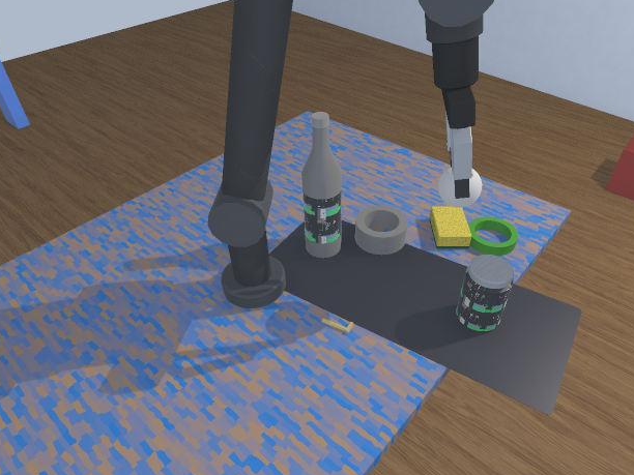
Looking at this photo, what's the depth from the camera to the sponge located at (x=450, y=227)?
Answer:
996 millimetres
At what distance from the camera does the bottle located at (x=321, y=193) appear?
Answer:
879 millimetres
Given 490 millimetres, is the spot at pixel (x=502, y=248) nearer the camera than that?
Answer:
no
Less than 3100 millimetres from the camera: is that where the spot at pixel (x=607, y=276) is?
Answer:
yes
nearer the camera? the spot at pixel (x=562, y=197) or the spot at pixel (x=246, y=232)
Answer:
the spot at pixel (x=246, y=232)
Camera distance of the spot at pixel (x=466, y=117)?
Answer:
601 millimetres
